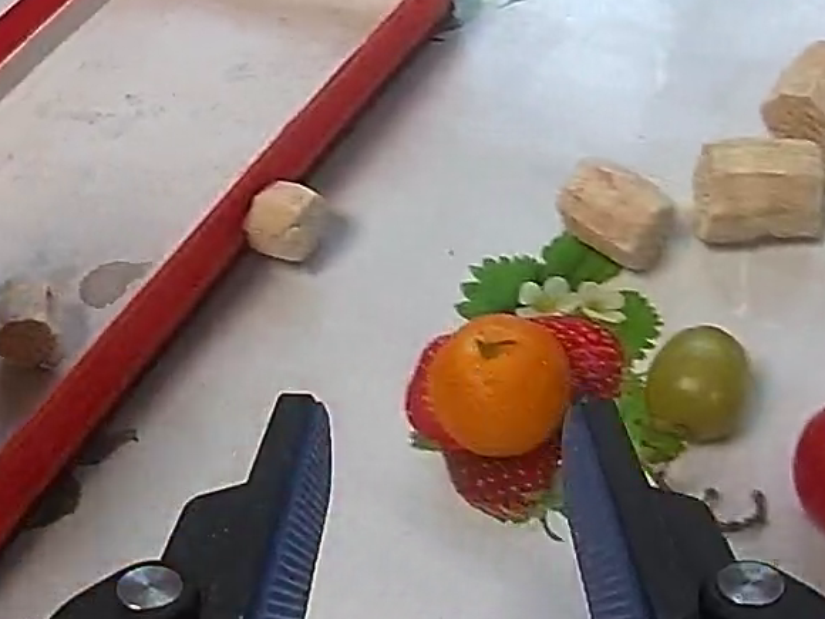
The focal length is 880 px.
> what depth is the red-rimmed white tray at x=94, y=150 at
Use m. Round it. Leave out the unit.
0.34
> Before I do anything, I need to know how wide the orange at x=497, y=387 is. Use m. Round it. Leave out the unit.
0.04
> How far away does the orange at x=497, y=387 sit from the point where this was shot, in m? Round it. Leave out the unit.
0.20
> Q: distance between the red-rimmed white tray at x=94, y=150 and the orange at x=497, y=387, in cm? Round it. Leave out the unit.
21
